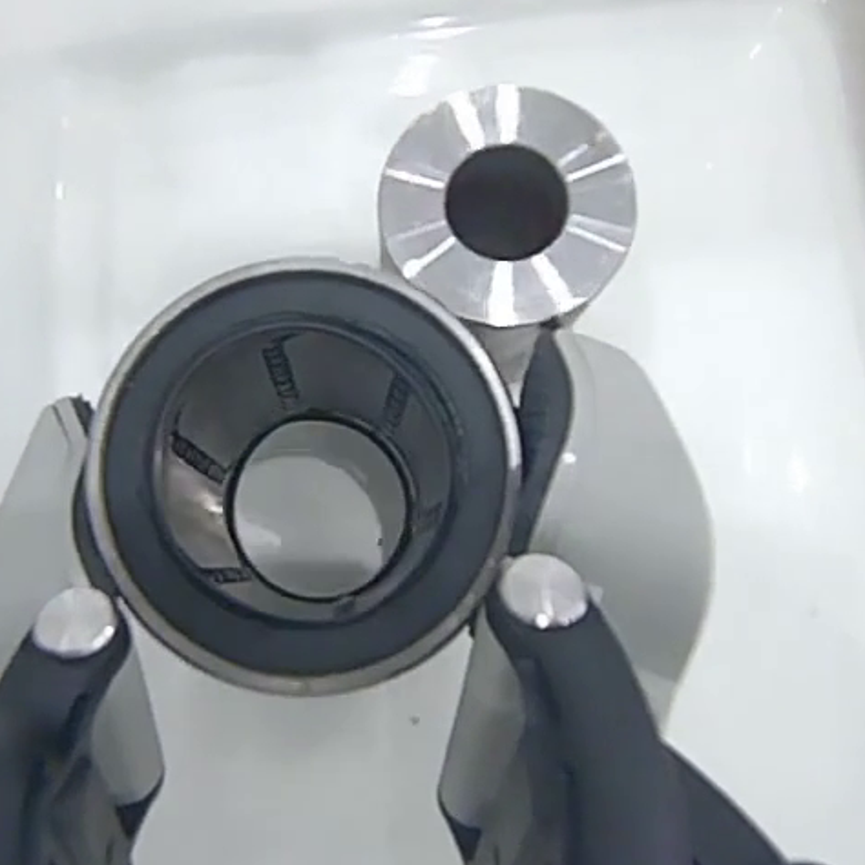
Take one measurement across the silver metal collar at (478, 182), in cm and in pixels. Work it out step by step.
Actual size ≈ 3.8 cm
Endpoints: (407, 129), (610, 281)
Size in pixels = √((610 - 407)² + (281 - 129)²) = 254 px
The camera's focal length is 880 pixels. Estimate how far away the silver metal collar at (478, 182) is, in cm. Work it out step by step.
Distance = focal length · actual size / size in pixels = 880 · 3.8 / 254 = 13.2 cm
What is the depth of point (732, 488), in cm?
16.7
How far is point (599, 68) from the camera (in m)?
0.183
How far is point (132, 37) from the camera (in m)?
0.192
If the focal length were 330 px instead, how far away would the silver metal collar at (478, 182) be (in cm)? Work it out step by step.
Distance = focal length · actual size / size in pixels = 330 · 3.8 / 254 = 4.9 cm
